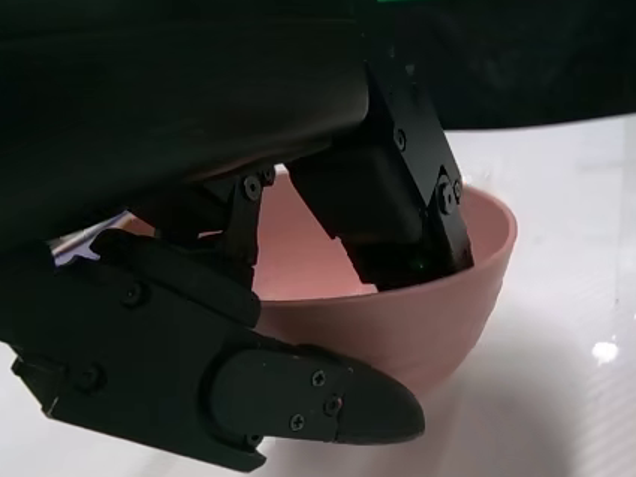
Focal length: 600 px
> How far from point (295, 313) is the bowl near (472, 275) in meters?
~0.044 m
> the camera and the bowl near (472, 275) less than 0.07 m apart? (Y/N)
N
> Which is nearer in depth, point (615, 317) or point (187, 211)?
point (187, 211)
